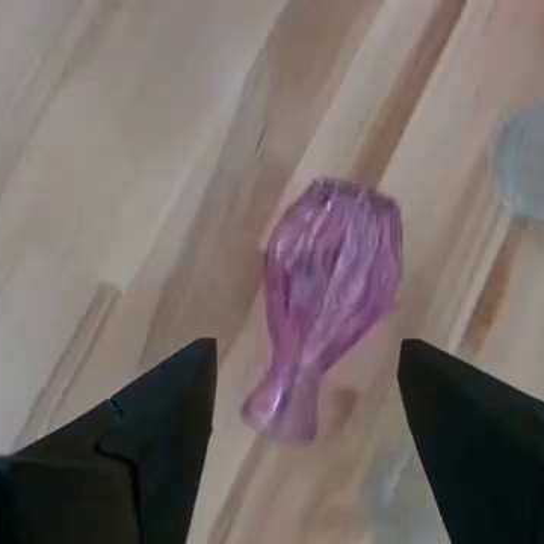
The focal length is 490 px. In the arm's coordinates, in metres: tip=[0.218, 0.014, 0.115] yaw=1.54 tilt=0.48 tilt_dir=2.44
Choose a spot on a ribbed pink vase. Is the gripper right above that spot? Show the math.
Ribbed pink vase: pixel (333, 259)
Spot straight below the gripper: (210, 321)
Offset right in the picture ≈ 0.039 m
Offset up in the picture ≈ 0.027 m
Picture right, in the arm's axes = (cos(yaw), sin(yaw)) = (cos(1.54), sin(1.54)) = (0.031, 1.000)
Picture up, in the arm's axes = (-sin(yaw), cos(yaw)) = (-1.000, 0.031)
Move = offset right · picture right + offset up · picture up = 0.039 · (0.031, 1.000) + 0.027 · (-1.000, 0.031) = (-0.026, 0.040) m
Goal = tip + move = (0.218, 0.014) + (-0.026, 0.040) = (0.192, 0.054) m
Distance to move = √((-0.026)² + 0.040²) = 0.048 m
Lined up (within 0.02 m)? 0.048 ≥ 0.02, so no
